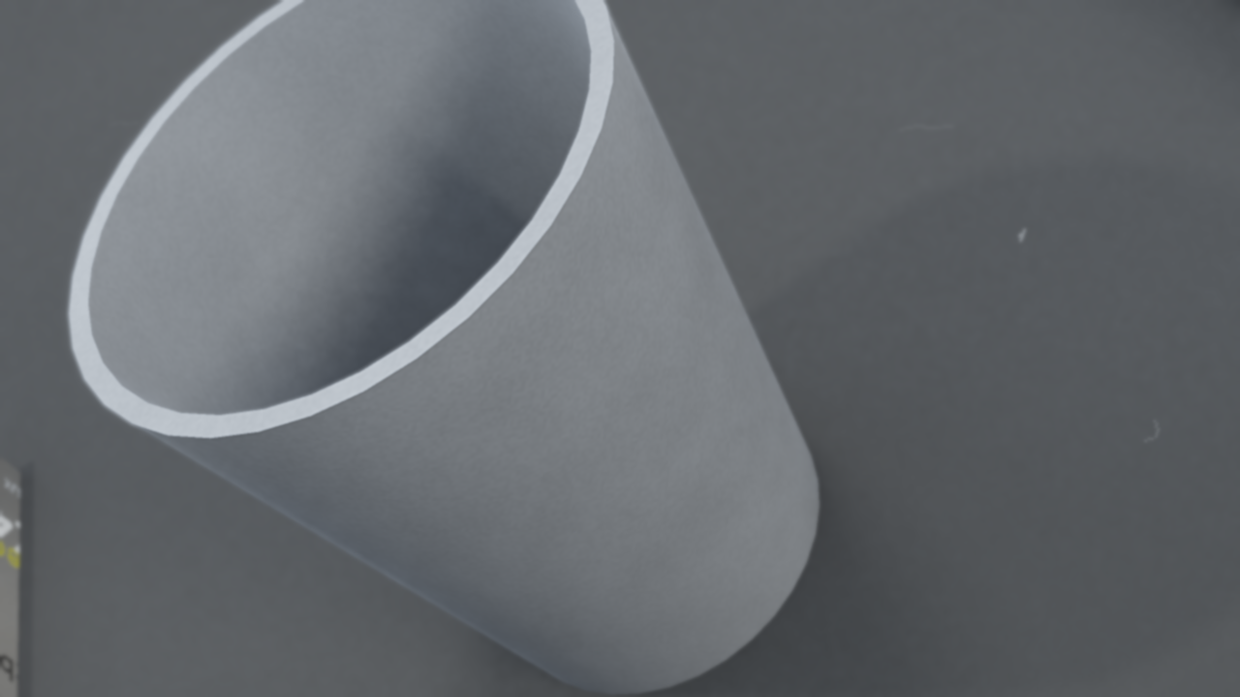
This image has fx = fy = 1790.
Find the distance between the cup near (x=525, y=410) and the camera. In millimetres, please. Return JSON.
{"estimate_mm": 208}
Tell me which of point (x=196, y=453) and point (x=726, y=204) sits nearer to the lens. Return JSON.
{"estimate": "point (x=196, y=453)"}
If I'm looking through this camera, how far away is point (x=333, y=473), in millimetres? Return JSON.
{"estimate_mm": 208}
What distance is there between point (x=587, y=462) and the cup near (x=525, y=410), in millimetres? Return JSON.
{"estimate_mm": 15}
